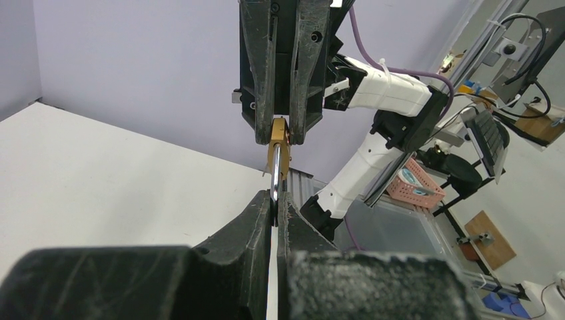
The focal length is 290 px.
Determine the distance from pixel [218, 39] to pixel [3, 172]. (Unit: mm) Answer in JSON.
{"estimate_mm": 534}
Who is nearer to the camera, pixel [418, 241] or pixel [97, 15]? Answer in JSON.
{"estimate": "pixel [97, 15]"}
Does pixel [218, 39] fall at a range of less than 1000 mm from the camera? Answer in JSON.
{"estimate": true}
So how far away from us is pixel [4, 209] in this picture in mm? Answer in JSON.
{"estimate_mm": 516}
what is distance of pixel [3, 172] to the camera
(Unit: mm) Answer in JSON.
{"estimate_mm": 570}
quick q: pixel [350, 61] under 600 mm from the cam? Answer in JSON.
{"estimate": true}
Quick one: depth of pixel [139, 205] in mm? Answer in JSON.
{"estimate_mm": 631}
